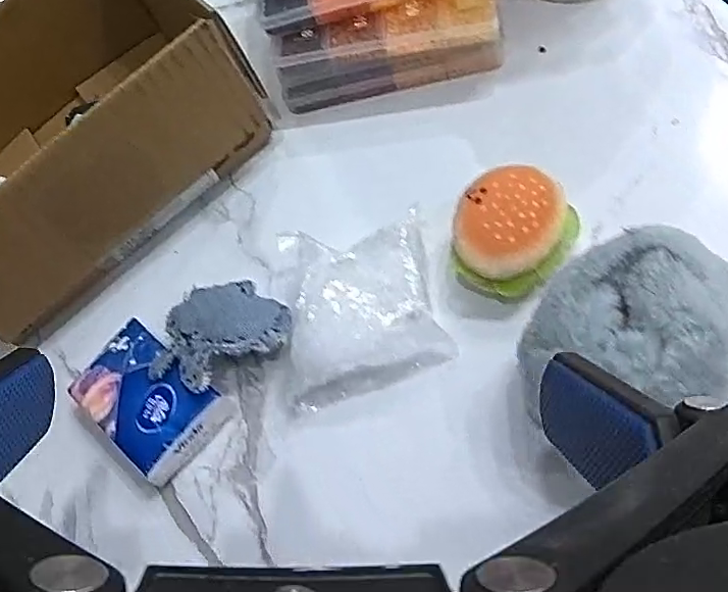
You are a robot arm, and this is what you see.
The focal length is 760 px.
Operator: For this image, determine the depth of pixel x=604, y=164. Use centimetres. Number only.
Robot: 36.7
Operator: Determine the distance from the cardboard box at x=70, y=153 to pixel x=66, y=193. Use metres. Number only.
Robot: 0.023
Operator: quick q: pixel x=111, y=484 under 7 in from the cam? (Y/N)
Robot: N.
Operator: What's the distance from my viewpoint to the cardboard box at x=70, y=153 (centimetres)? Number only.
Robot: 34.1
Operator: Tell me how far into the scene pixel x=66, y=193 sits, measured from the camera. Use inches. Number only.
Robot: 13.9
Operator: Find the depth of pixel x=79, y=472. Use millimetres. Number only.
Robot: 364
